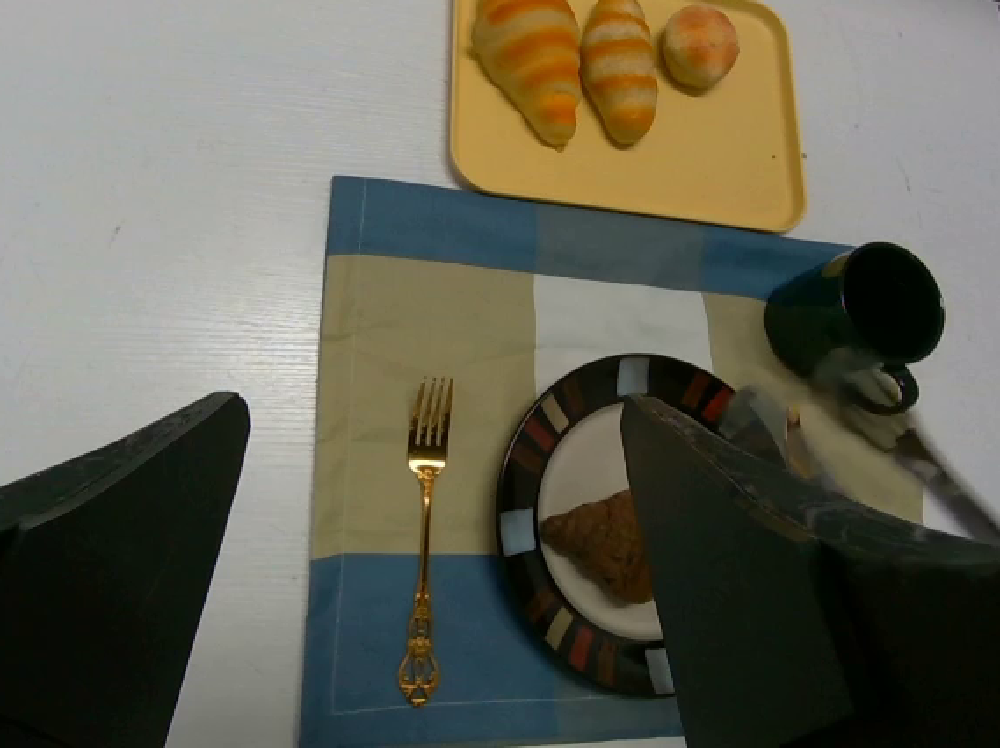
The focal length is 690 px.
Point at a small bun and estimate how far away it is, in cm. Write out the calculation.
Location: (702, 37)
Endpoints: (701, 6), (701, 88)
Apparent size = 88 - 6 = 82 px
Actual size ≈ 6.7 cm
Distance from the camera = focal length · actual size / apparent size = 690 · 6.7 / 82 = 56.4 cm
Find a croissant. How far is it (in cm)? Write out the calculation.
Location: (526, 32)
Endpoints: (495, 81), (574, 14)
Apparent size = √((574 - 495)² + (81 - 14)²) = 104 px
Actual size ≈ 7.6 cm
Distance from the camera = focal length · actual size / apparent size = 690 · 7.6 / 104 = 50.4 cm
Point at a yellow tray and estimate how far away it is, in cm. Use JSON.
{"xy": [717, 160], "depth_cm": 57.0}
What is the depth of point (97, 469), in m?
0.099
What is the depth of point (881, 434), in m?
0.545
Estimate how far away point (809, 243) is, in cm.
56.9
